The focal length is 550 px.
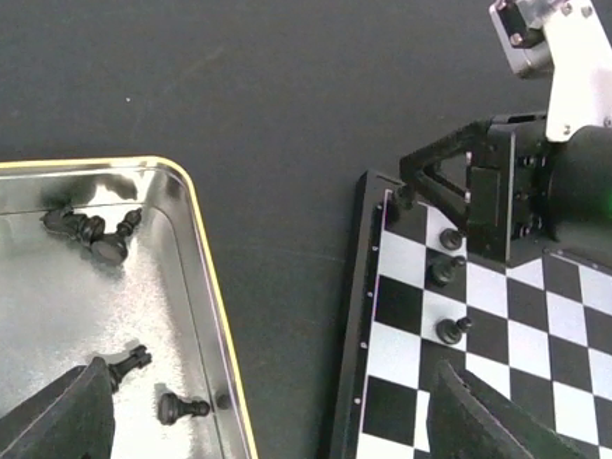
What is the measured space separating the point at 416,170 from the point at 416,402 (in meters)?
0.132

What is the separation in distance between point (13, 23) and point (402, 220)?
0.285 meters

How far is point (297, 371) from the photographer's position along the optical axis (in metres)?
0.313

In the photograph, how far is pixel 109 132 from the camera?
33.1 centimetres

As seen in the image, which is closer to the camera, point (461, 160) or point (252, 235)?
point (252, 235)

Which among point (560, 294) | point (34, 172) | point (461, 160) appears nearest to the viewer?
point (34, 172)

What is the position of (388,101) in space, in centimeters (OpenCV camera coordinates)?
(6.5, -10.2, 43.8)

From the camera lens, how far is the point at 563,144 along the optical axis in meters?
0.256

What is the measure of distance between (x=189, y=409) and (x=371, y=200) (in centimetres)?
17.6

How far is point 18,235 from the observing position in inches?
11.03

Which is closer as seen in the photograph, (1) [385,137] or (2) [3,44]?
(2) [3,44]

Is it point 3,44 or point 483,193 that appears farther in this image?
point 3,44

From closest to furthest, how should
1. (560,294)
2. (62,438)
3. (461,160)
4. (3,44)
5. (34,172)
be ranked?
(62,438)
(34,172)
(3,44)
(560,294)
(461,160)

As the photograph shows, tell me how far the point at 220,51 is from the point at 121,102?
9.0 centimetres

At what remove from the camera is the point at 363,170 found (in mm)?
397

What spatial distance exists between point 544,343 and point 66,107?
34.0 centimetres

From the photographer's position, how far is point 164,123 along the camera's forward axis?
0.349 meters

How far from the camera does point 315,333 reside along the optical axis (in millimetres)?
327

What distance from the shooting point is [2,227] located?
0.279m

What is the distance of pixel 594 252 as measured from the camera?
25.5 centimetres

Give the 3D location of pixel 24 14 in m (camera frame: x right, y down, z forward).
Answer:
(-0.185, -0.142, 0.343)

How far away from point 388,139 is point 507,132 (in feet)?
0.593

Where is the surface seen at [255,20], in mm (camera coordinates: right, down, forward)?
(-39, -163, 421)
